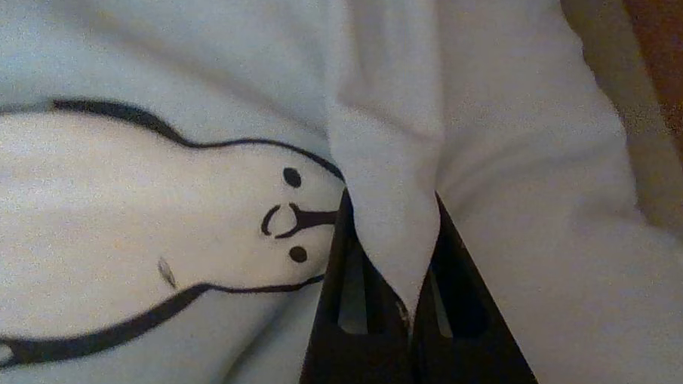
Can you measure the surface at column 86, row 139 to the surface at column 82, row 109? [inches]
0.6 inches.
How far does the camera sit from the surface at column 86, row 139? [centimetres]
19.9 centimetres.
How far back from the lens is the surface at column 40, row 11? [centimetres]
20.4 centimetres.
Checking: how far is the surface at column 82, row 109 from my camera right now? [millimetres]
204 millimetres.
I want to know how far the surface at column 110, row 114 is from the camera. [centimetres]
20.5 centimetres.
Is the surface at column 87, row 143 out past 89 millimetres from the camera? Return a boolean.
True
